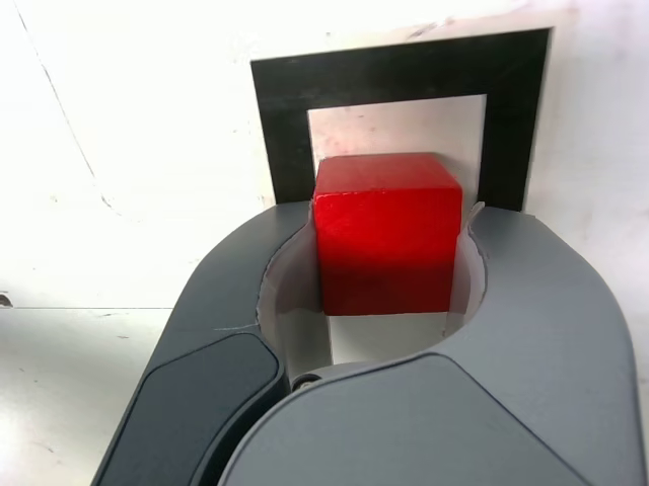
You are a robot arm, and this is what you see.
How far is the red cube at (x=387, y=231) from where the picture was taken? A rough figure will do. Somewhere near 0.11 meters.
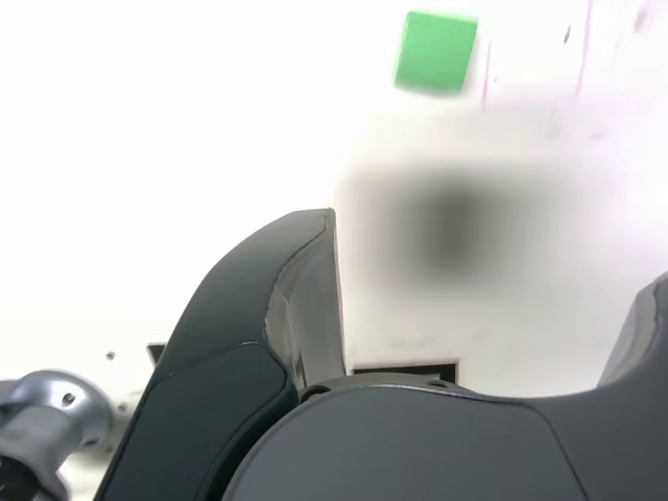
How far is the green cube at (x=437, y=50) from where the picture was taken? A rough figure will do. Somewhere near 0.23 meters.
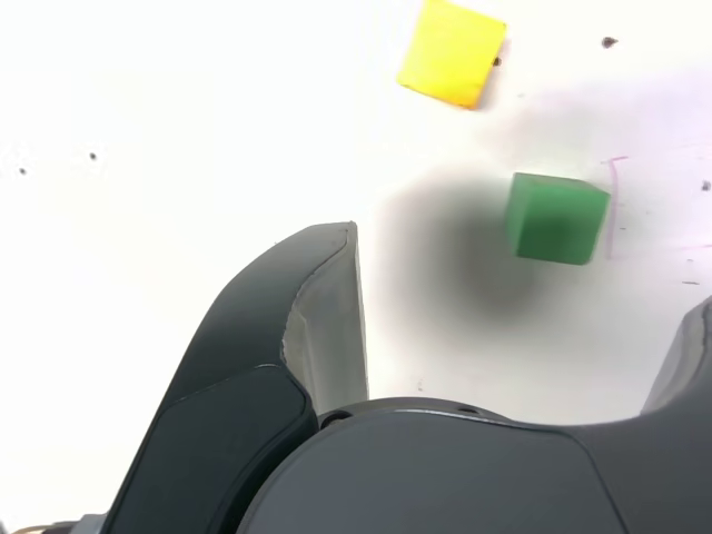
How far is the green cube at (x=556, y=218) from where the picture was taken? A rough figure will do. Somewhere near 0.23 meters.
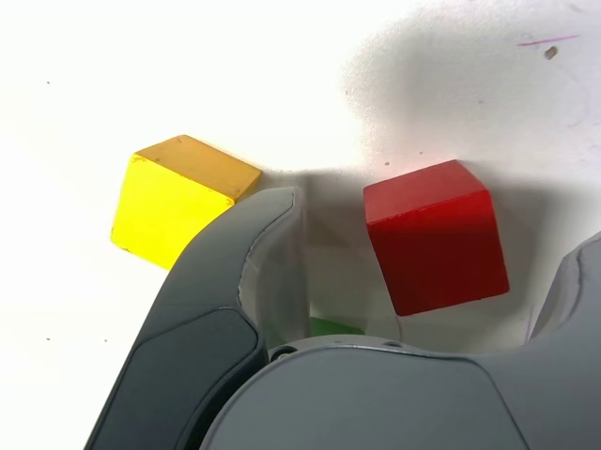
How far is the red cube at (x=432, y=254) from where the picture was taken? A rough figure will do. Somewhere near 0.13 meters.
